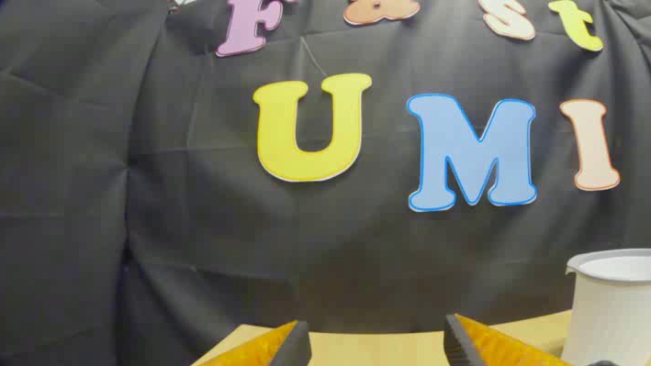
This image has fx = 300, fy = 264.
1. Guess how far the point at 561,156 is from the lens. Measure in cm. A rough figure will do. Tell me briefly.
Maybe 64cm.
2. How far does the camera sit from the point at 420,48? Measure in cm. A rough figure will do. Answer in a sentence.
That's 74cm.
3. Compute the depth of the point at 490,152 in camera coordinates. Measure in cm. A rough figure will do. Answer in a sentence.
The depth is 68cm.
